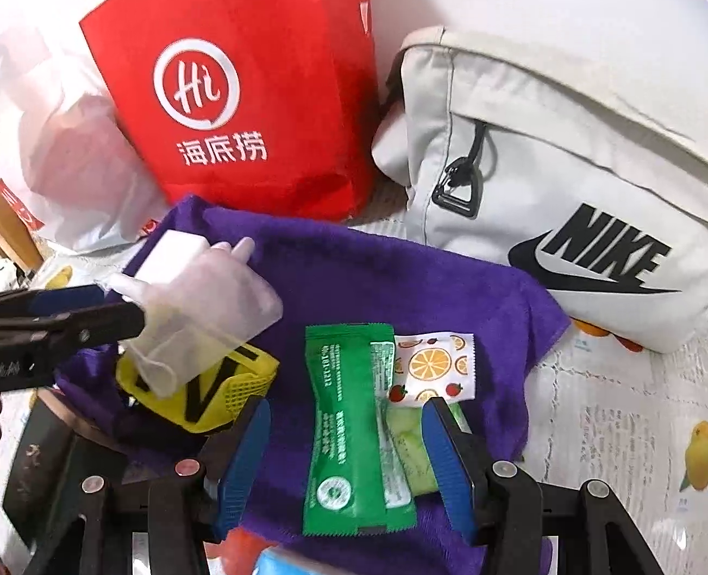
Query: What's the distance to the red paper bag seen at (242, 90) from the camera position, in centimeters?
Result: 20.8
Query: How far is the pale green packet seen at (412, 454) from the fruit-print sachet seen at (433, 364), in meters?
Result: 0.058
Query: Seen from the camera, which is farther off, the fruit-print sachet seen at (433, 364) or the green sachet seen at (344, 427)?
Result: fruit-print sachet
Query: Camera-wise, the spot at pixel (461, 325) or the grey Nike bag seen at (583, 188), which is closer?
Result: grey Nike bag seen at (583, 188)
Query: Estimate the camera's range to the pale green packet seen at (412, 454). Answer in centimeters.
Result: 15.3
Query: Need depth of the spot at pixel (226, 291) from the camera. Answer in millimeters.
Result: 221
